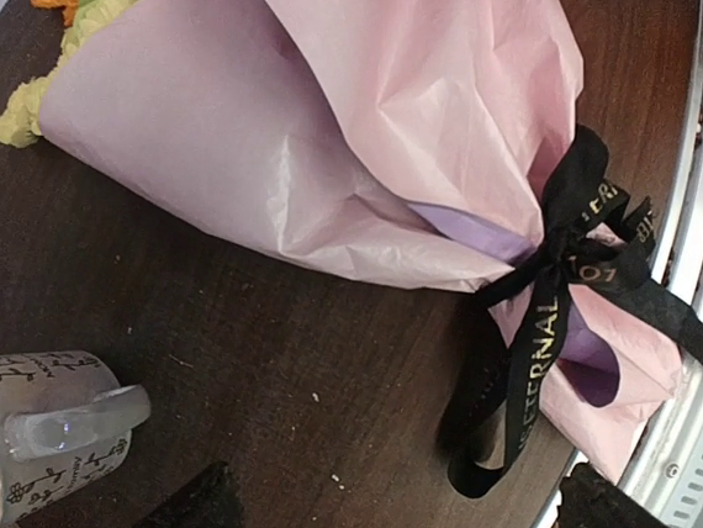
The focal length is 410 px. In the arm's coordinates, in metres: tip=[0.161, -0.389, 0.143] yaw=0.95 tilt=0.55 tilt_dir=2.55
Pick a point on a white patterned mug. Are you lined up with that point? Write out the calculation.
White patterned mug: at (62, 415)
Spot straight below the gripper: (402, 401)
Gap right in the image ≈ -0.143 m
Gap up in the image ≈ -0.003 m
Image right, in the arm's axes = (cos(yaw), sin(yaw)) = (cos(0.95), sin(0.95)) = (0.582, 0.813)
Image up, in the arm's axes = (-sin(yaw), cos(yaw)) = (-0.813, 0.582)
Move = gap right * image right + gap up * image up = -0.143 * (0.582, 0.813) + (-0.003) * (-0.813, 0.582) = (-0.081, -0.118) m
New position = tip + move = (0.161, -0.389) + (-0.081, -0.118) = (0.080, -0.507) m
Distance to move = sqrt((-0.081)^2 + (-0.118)^2) = 0.143 m
Lined up (within 0.02 m)? 0.143 >= 0.02, so no
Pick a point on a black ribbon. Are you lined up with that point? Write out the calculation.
Black ribbon: at (580, 201)
Spot straight below the gripper: (402, 401)
Gap right in the image ≈ 0.083 m
Gap up in the image ≈ 0.099 m
Image right, in the arm's axes = (cos(yaw), sin(yaw)) = (cos(0.95), sin(0.95)) = (0.582, 0.813)
Image up, in the arm's axes = (-sin(yaw), cos(yaw)) = (-0.813, 0.582)
Move = gap right * image right + gap up * image up = 0.083 * (0.582, 0.813) + 0.099 * (-0.813, 0.582) = (-0.032, 0.125) m
New position = tip + move = (0.161, -0.389) + (-0.032, 0.125) = (0.129, -0.264) m
Distance to move = sqrt((-0.032)^2 + 0.125^2) = 0.129 m
Lined up (within 0.02 m)? 0.129 >= 0.02, so no
